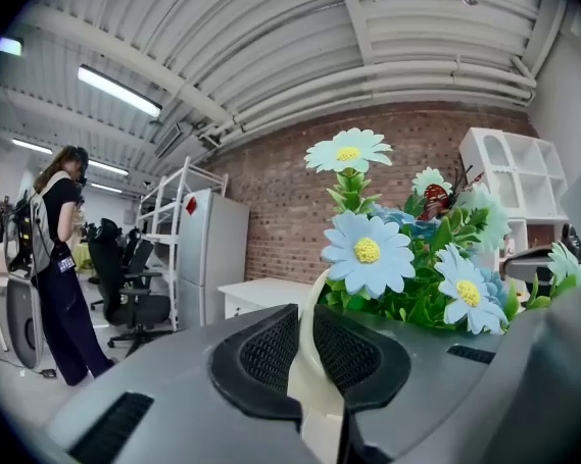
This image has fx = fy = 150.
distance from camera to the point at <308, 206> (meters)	1.43
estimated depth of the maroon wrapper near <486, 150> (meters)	No maroon wrapper visible
